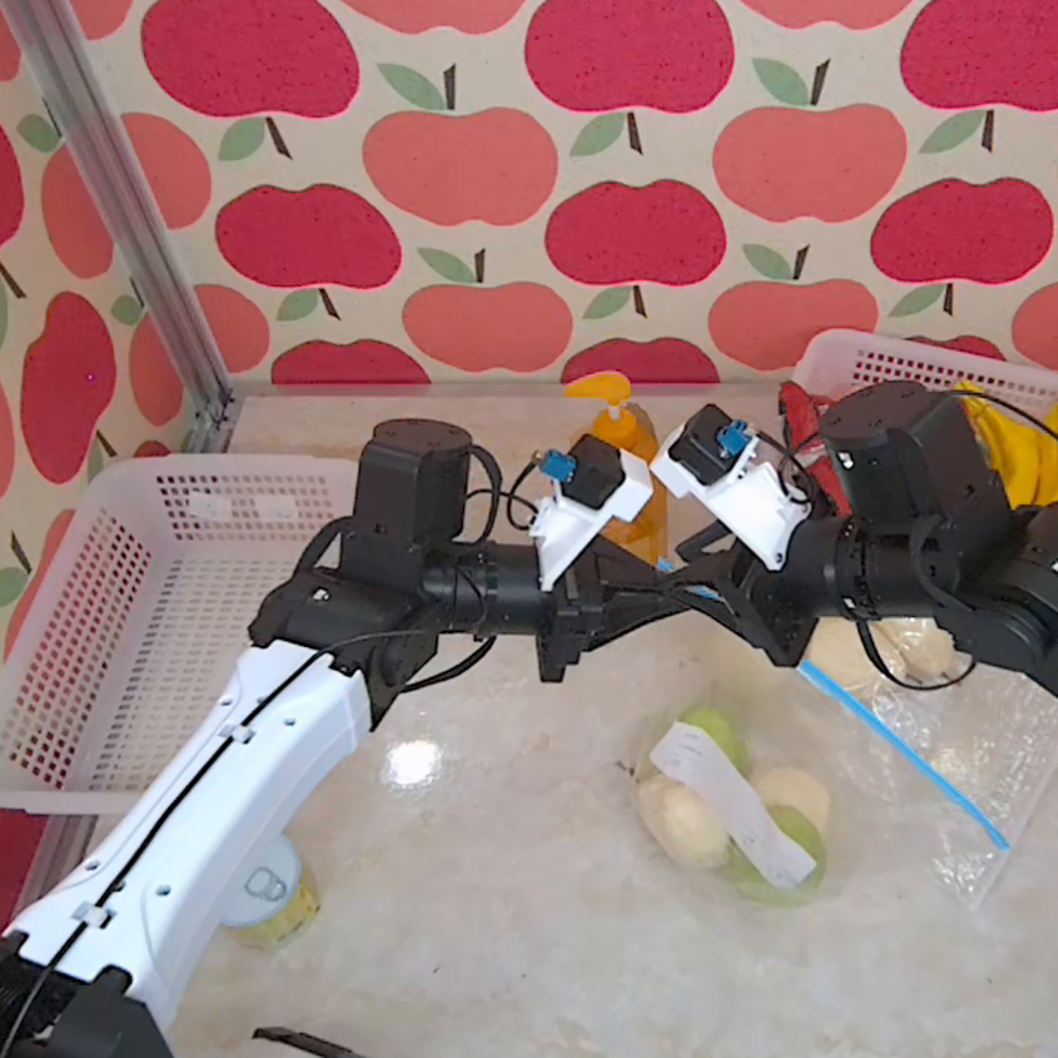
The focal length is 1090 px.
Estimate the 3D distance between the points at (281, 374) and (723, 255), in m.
0.537
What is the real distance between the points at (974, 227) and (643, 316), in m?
0.362
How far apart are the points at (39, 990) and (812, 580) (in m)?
0.391
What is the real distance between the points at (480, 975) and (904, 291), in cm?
79.4
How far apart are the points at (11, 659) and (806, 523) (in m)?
0.695
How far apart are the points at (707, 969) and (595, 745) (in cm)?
21.2
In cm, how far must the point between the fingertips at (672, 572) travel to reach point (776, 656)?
10.8
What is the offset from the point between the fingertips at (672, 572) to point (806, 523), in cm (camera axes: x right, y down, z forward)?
7.6, -3.3, -7.7
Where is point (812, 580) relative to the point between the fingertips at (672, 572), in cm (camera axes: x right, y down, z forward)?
7.6, -0.2, -9.9
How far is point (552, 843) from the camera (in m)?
0.912
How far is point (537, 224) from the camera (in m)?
1.108
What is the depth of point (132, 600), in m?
1.038
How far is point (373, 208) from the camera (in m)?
1.093
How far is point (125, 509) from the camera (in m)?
1.054
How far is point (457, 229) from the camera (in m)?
1.111
